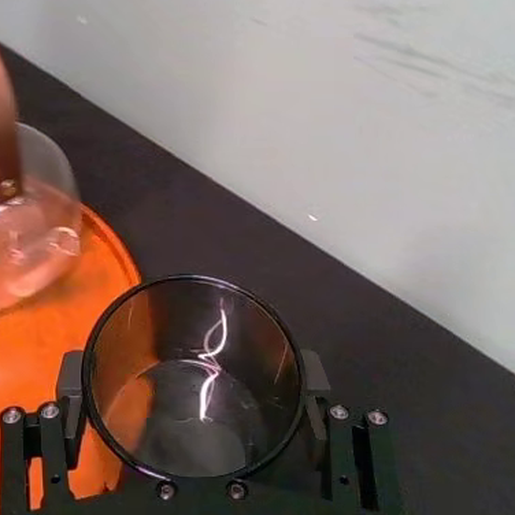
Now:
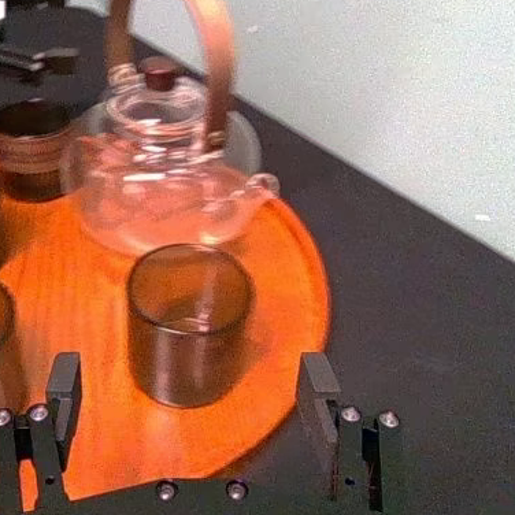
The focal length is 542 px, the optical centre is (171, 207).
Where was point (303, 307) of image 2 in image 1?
hidden
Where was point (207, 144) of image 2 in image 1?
[0, 195]
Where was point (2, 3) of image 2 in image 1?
out of view
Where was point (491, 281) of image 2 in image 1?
[321, 290]
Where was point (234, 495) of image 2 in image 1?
on the gripper
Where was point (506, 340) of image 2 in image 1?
[332, 357]
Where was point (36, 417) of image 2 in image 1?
on the gripper
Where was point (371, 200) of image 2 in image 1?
[210, 208]
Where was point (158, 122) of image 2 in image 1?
out of view
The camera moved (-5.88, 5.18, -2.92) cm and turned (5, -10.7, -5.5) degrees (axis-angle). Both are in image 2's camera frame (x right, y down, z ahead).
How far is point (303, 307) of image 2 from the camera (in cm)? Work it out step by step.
In image 1: hidden, so can't triangulate
Depth by eye ≈ 34.6 cm
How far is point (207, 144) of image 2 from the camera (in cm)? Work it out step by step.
In image 1: (0, 195)
Lens distortion: small
Corrected for the turn = (0, 195) rotated by (-5, 10.7, 5.5) degrees = (106, 231)
Shift in x = 106 - 207 = -101 px
Pixels from centre = 106 - 171 = -65 px
Depth = (focal length * move right - pixels from centre * move ahead) / shift = (542 * (-5.88) - (-65) * (-2.92)) / (-101) = (-3186.96 - 189.8) / (-101) = -3376.76 / (-101) = 33.4 cm
